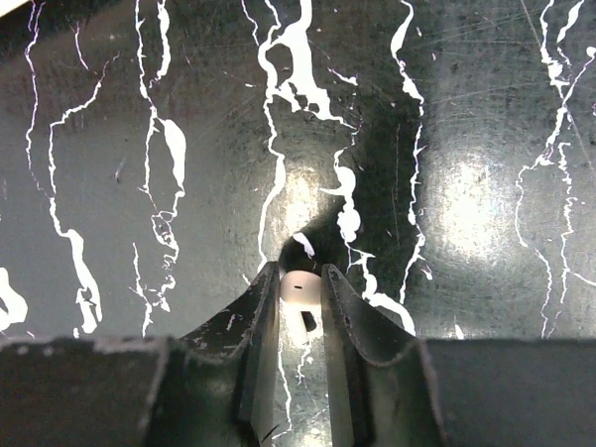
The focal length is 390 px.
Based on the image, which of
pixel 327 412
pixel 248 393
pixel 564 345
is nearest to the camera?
pixel 564 345

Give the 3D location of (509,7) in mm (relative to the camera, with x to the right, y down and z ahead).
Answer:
(66, -67, 118)

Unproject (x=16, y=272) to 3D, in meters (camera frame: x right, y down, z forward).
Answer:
(-0.141, 0.024, 0.195)

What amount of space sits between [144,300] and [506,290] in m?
0.152

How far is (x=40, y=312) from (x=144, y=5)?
0.156 meters

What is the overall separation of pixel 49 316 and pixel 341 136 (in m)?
0.172

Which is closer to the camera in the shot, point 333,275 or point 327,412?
point 333,275

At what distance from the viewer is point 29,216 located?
0.605ft

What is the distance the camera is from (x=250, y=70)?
0.467 ft

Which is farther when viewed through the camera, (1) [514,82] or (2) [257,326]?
(1) [514,82]

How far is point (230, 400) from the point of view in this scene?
0.210 ft

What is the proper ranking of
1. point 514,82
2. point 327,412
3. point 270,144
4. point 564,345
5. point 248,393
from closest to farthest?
point 564,345, point 248,393, point 514,82, point 270,144, point 327,412

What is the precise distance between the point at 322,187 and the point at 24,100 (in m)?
0.137

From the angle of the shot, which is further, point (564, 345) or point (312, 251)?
point (312, 251)

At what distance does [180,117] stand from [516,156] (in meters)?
0.123

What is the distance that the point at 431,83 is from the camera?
129mm

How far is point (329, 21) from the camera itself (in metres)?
0.132

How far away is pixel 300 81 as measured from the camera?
0.139 metres

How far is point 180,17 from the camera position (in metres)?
0.144

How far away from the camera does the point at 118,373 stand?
0.034m

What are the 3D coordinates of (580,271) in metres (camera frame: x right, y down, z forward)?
(0.098, 0.016, 0.131)

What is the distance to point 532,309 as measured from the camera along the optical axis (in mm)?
138
